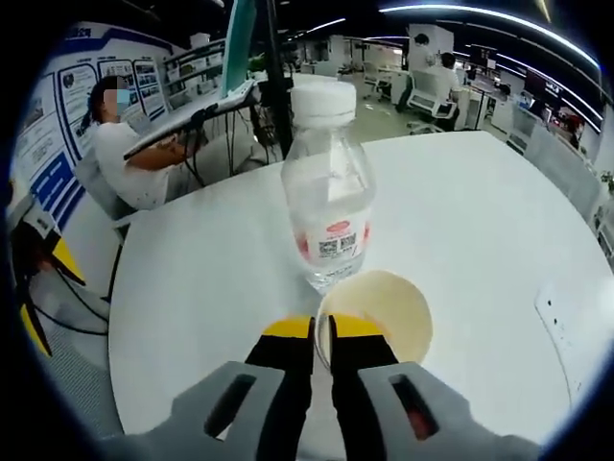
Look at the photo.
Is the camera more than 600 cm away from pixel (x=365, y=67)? No
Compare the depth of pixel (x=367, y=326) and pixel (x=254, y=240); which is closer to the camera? pixel (x=367, y=326)
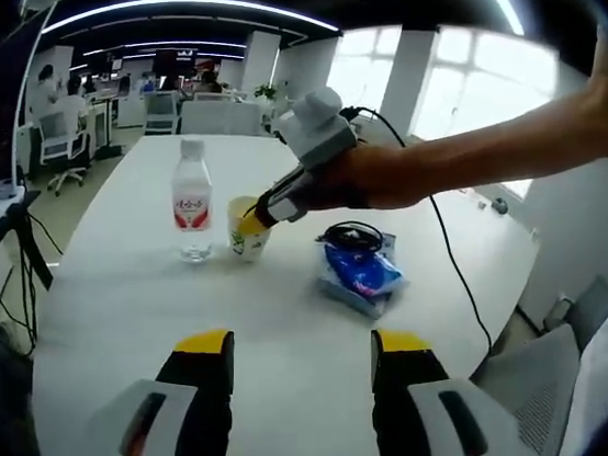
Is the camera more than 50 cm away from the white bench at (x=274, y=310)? No
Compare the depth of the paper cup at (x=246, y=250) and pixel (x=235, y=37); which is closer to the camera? paper cup at (x=246, y=250)
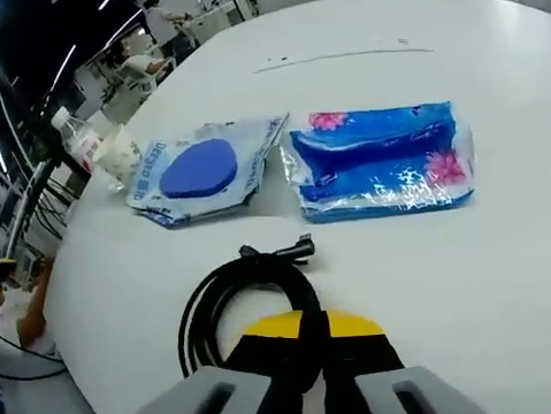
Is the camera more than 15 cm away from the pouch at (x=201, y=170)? Yes
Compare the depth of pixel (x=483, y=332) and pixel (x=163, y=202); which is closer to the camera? pixel (x=483, y=332)
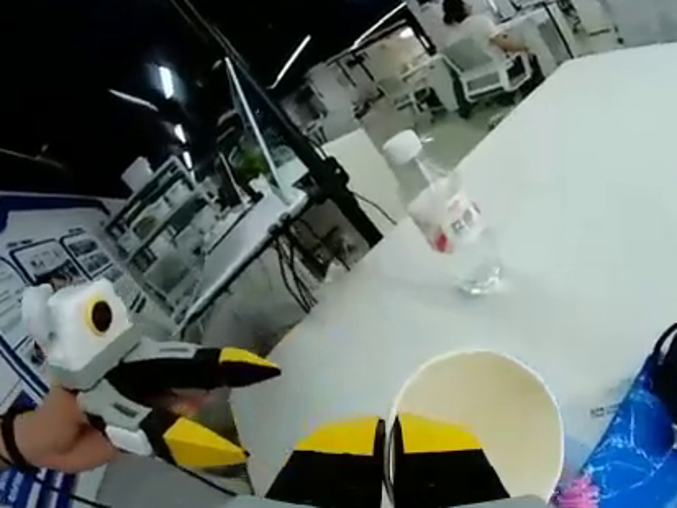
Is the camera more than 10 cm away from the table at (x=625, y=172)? Yes
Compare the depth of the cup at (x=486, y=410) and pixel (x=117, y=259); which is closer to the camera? cup at (x=486, y=410)
